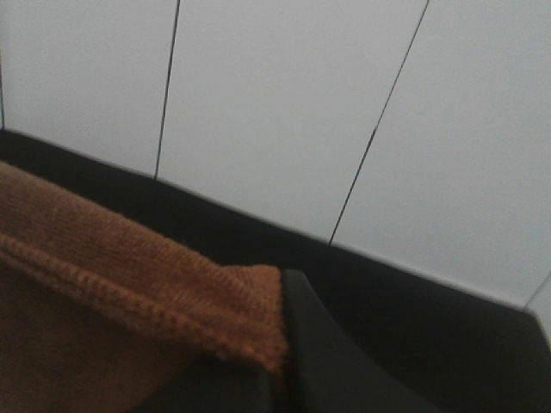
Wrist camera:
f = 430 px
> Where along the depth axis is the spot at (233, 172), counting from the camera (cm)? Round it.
88 cm from the camera.
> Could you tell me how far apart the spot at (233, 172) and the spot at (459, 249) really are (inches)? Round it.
Approximately 18 in.
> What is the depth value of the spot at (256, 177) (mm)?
Its depth is about 866 mm.
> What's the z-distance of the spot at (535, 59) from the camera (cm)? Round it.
Maybe 64 cm.
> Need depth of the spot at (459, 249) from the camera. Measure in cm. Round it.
82 cm from the camera.
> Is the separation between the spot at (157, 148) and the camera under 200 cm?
yes
